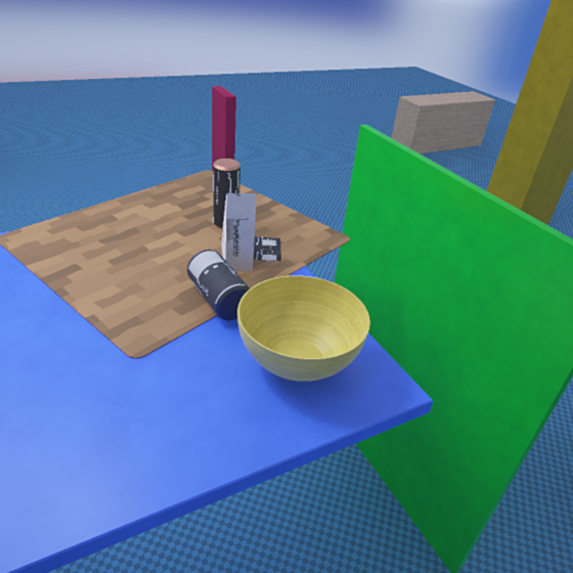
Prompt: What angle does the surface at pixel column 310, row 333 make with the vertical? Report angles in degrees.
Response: Approx. 51 degrees

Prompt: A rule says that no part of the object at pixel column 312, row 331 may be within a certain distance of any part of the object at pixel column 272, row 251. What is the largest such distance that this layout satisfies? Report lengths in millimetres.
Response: Approx. 188 millimeters

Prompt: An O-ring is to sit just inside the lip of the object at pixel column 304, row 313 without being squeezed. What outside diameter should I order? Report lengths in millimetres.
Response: Approx. 177 millimeters

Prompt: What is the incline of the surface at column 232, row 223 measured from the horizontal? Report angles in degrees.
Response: Approx. 90 degrees

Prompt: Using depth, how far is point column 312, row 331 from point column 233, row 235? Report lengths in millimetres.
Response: Approx. 226 millimeters

